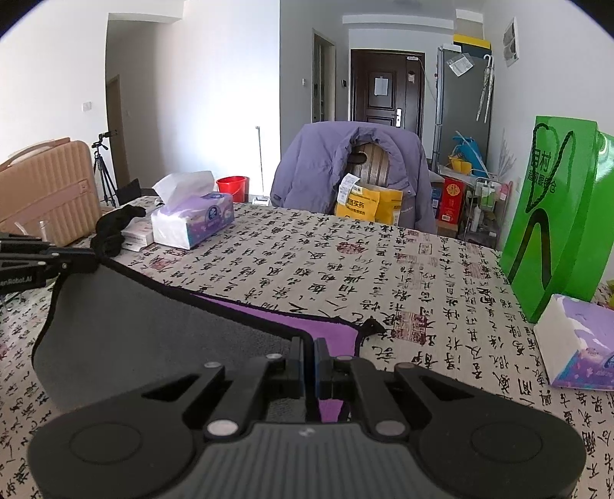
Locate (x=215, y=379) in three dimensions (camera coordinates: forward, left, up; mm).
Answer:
(77, 27, -30)

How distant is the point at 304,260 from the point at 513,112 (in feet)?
6.814

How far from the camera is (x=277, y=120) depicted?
2.504 m

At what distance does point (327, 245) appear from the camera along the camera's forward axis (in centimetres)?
48.1

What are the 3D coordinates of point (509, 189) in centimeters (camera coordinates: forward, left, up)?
(147.3, -132.8, 57.8)

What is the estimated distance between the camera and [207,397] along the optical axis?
0.070 m

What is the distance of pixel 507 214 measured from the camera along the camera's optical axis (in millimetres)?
1483

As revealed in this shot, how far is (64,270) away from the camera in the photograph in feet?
0.646

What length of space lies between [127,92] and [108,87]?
0.495 m

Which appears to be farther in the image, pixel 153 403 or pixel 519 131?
pixel 519 131

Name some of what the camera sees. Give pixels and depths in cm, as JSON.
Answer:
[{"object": "towel", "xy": [134, 326], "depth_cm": 16.8}]

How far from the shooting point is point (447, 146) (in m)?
2.426

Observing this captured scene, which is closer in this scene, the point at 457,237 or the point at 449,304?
the point at 449,304

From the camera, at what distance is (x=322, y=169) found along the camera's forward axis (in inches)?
36.89

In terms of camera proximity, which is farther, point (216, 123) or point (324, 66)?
point (324, 66)

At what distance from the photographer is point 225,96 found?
2541 millimetres

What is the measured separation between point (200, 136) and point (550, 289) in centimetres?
351.5

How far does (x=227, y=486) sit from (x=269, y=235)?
1.618 feet
